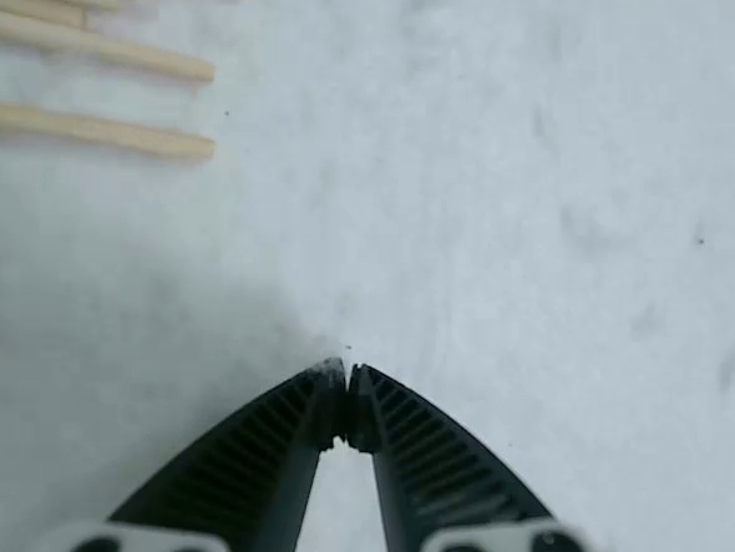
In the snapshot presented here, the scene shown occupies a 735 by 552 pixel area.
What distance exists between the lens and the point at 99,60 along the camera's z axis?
13.3 cm

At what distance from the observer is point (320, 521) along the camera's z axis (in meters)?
0.150

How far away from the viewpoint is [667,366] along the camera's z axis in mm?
186

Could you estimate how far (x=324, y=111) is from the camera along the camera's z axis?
0.492 ft

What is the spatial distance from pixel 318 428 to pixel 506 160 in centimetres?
9.8

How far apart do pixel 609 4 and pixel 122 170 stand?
0.498 ft

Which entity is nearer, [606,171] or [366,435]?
[366,435]

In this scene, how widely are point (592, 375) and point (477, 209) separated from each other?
0.065 meters

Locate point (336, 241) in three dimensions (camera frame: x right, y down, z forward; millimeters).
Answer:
(-8, -9, 151)

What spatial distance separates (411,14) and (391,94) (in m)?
0.023

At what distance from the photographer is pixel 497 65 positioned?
0.166 meters

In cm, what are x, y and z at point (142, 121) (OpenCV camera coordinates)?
(-5.4, -3.7, 13.6)

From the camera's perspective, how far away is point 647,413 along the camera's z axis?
0.184 m

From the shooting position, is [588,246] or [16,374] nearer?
[16,374]

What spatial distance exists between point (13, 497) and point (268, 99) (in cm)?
11.1

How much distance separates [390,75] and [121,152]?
2.87 inches

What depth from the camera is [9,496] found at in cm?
12.7

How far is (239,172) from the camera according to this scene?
0.469 ft

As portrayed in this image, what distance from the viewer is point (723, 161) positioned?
0.191 metres

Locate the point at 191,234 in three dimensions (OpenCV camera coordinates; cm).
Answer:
(-4.3, -1.0, 13.9)
